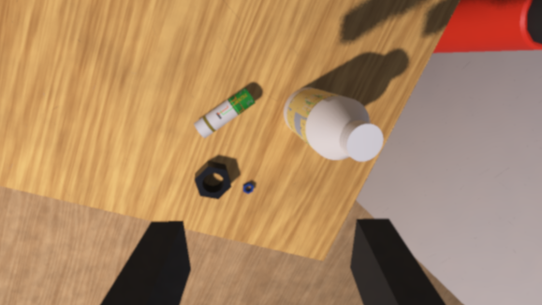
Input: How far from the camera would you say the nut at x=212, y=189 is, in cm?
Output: 33.4 cm
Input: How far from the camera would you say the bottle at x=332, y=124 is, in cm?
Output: 22.8 cm
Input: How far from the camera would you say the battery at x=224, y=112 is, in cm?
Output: 29.8 cm
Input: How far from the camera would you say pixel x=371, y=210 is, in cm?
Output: 78.4 cm
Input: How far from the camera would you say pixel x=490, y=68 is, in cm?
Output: 59.1 cm
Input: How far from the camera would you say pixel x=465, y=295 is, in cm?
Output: 50.0 cm
